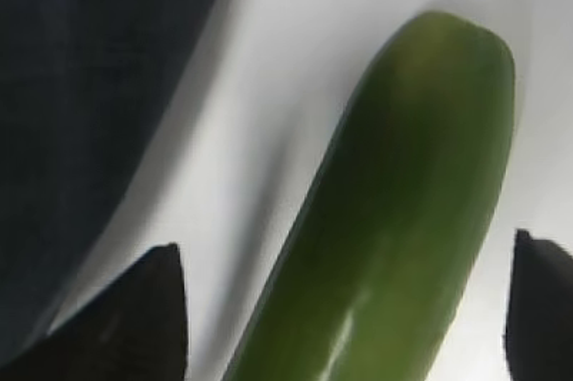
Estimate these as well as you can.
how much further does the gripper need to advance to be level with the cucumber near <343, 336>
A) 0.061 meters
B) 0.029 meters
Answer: B) 0.029 meters
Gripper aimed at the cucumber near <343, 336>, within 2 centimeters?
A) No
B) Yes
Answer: A) No
